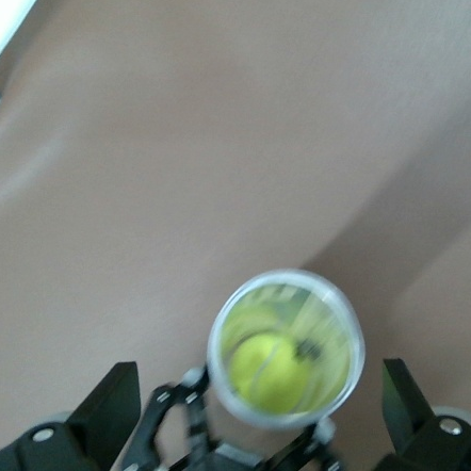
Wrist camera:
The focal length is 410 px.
The depth at the yellow-green tennis ball is 21.7 cm.
To fit around the yellow-green tennis ball, the fingers should spread 4.2 cm.
